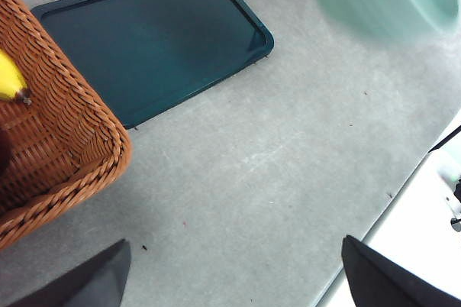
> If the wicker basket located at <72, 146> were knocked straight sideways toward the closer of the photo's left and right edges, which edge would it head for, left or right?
left
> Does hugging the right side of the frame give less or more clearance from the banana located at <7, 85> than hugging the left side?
more
